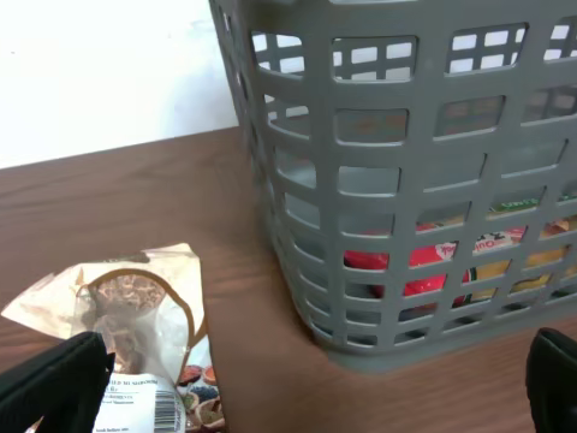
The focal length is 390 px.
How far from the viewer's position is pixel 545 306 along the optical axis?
0.871 feet

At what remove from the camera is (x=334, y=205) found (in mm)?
164

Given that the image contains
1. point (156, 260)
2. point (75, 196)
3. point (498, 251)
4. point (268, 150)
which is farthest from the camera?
point (75, 196)

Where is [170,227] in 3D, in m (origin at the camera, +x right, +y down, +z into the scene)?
(-0.124, 0.012, 0.412)

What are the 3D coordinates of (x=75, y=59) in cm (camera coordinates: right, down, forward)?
(-27.7, -20.4, 50.5)

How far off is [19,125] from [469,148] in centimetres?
58.7

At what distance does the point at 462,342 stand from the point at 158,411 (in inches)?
8.06

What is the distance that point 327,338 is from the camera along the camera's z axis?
25.6 centimetres

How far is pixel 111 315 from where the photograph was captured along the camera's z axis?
276mm

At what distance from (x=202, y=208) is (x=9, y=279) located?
0.193 metres

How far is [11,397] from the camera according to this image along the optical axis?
0.211 feet

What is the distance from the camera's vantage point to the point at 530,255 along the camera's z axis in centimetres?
21.4

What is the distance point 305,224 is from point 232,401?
144mm

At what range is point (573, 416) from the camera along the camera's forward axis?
0.079 metres

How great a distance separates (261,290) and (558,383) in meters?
0.267

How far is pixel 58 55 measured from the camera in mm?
498

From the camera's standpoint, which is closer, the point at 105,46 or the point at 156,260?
the point at 156,260

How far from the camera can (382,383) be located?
0.257 m

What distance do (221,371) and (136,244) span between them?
0.589 feet

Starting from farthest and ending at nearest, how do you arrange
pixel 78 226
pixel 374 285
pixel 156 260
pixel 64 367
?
1. pixel 78 226
2. pixel 156 260
3. pixel 374 285
4. pixel 64 367

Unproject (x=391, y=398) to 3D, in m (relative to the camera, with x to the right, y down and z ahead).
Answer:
(0.066, 0.117, 0.248)

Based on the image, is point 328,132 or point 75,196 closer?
point 328,132

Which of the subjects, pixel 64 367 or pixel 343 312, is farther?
pixel 343 312
